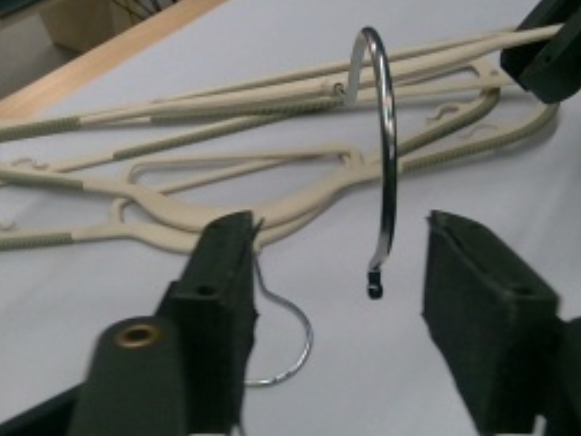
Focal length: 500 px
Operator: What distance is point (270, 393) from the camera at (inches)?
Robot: 8.5 in.
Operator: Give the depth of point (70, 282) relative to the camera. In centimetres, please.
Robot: 27.4 cm.
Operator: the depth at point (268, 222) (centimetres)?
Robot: 28.4 cm.
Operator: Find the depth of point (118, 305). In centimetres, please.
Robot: 25.9 cm.
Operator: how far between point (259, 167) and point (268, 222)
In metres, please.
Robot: 0.054 m.
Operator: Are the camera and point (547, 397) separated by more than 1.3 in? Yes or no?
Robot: Yes.
